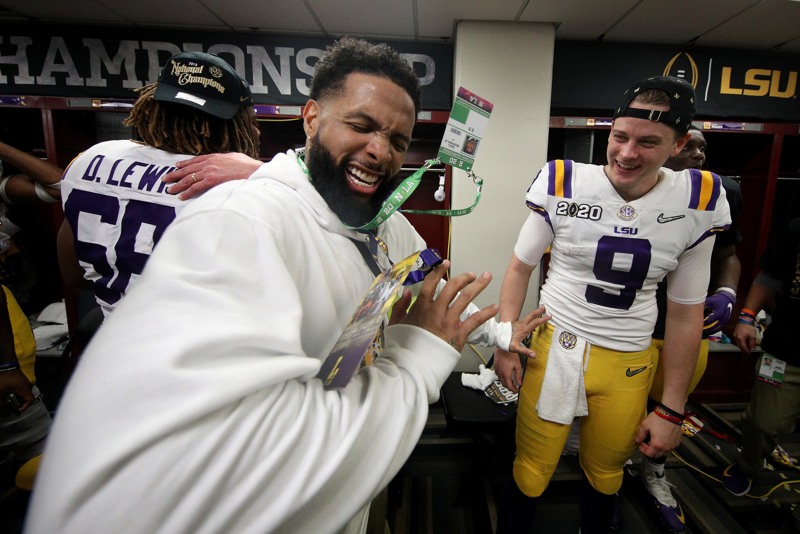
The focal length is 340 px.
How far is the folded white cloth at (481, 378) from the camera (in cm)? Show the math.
Endpoints: (464, 385), (494, 371)
Actual size ≈ 18.9 cm
Size in pixels = √((494 − 464)² + (385 − 371)²) = 33 px
Depth = focal length × actual size / size in pixels = 340 × 18.9 / 33 = 194.7 cm
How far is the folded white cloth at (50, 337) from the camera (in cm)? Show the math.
Endpoints: (35, 339), (68, 333)
Actual size ≈ 26.7 cm
Size in pixels = √((68 − 35)² + (339 − 333)²) = 34 px
Depth = focal length × actual size / size in pixels = 340 × 26.7 / 34 = 267.0 cm
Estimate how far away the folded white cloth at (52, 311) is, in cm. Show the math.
Endpoints: (36, 319), (67, 319)
Actual size ≈ 24.8 cm
Size in pixels = 67 − 36 = 31 px
Depth = focal length × actual size / size in pixels = 340 × 24.8 / 31 = 272.0 cm
